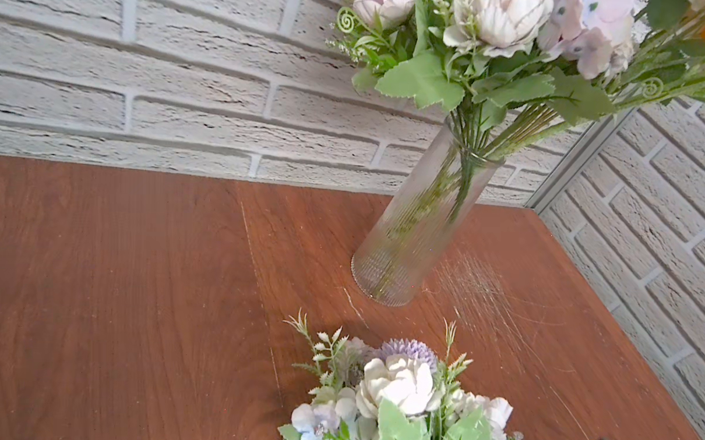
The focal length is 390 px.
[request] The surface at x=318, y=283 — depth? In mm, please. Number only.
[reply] 437
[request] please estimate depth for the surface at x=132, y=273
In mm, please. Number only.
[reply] 368
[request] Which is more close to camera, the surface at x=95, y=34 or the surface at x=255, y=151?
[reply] surface at x=95, y=34
